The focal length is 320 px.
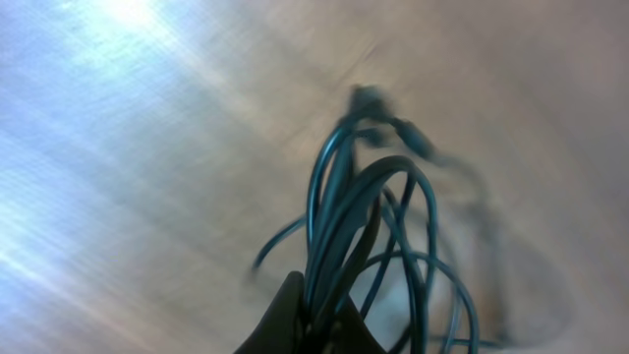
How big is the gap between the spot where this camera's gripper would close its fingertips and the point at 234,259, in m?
0.123

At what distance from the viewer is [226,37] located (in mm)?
195

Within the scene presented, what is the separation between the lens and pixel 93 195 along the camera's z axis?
0.185 meters

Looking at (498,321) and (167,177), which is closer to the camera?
(167,177)

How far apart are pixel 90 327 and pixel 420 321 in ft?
0.724

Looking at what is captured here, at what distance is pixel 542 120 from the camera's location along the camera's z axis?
0.253m

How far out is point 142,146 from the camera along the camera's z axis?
0.189m

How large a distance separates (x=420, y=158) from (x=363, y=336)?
18.9cm

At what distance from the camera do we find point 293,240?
0.214 m

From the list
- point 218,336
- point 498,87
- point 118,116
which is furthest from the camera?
point 498,87

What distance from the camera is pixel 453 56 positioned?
0.232 m

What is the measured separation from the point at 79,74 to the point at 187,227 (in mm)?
107

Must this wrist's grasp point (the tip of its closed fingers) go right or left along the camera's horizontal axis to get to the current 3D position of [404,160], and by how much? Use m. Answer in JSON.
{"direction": "right", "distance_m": 0.065}

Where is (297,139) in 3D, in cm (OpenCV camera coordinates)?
(-1.2, -2.5, 21.0)

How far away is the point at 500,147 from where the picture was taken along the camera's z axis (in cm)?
24.6

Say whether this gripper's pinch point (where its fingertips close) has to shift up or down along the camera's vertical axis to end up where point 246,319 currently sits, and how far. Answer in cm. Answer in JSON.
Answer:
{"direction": "down", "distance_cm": 6.0}

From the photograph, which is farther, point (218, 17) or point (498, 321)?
point (498, 321)

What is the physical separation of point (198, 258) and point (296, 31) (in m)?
0.157

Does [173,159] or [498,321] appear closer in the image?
[173,159]

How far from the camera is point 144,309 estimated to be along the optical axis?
196 millimetres

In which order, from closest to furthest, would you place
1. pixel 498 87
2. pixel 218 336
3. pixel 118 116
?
pixel 118 116
pixel 218 336
pixel 498 87

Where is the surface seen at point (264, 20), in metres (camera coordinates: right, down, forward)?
(-0.032, -0.099, 0.200)

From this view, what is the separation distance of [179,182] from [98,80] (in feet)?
0.240

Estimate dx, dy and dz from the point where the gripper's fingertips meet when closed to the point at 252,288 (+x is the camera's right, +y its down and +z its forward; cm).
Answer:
(-4.1, 3.9, 11.4)

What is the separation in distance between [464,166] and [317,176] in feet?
0.373

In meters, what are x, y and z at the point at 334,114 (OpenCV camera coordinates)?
(0.013, -0.042, 0.214)

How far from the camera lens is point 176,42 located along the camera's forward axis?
0.189 m
